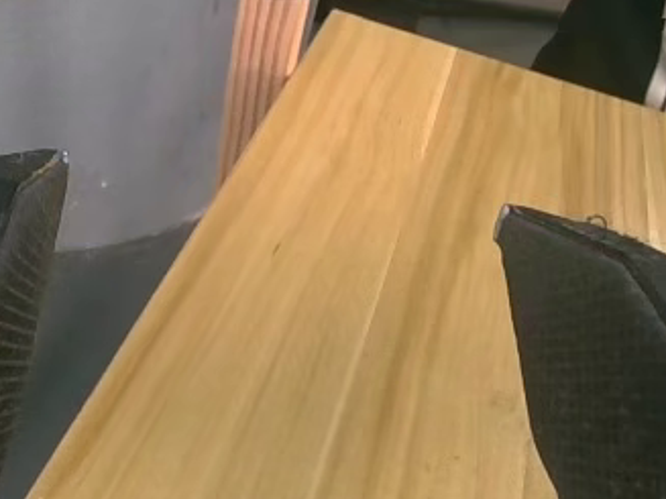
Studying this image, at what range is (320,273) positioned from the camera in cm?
40.7

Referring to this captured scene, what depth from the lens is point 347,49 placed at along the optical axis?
56.5 centimetres

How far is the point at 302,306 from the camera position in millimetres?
391

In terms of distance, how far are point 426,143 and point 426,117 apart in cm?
2.8

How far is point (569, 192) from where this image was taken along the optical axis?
18.85 inches

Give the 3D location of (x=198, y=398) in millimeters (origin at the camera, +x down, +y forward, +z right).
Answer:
(64, 349, -59)

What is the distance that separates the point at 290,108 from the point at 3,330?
17.57 inches

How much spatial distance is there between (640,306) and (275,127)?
1.393 feet

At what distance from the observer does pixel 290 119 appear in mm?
497

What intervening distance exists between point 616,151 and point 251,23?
0.241 meters

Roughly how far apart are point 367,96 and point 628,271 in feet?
1.496

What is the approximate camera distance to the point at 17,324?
0.074 meters

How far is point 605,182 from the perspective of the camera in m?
0.491

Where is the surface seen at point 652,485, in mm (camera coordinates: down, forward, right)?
(20, 74, 27)

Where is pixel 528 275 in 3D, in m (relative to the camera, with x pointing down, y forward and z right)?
(0.003, 0.101, 0.023)

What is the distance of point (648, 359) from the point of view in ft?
0.248

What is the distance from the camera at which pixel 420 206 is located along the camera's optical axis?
453 mm

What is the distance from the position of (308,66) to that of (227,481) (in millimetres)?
308
